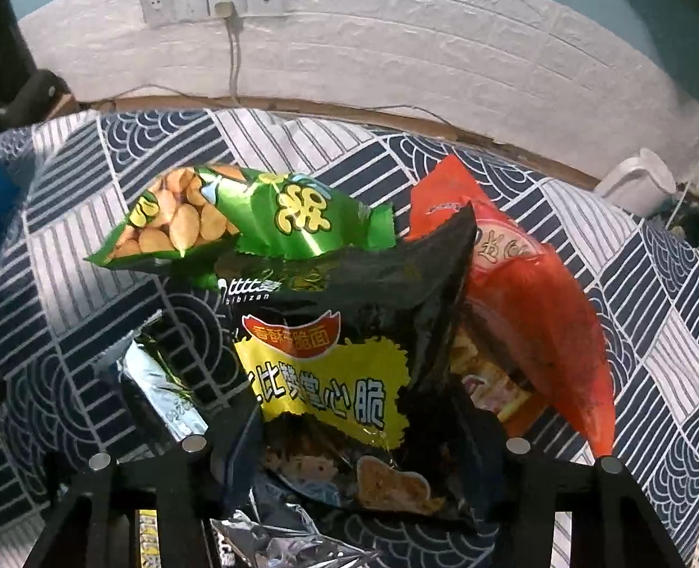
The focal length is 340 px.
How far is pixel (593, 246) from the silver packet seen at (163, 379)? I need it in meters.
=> Looks like 0.259 meters.
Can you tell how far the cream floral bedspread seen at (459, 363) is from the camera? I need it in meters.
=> I can't see the cream floral bedspread here.
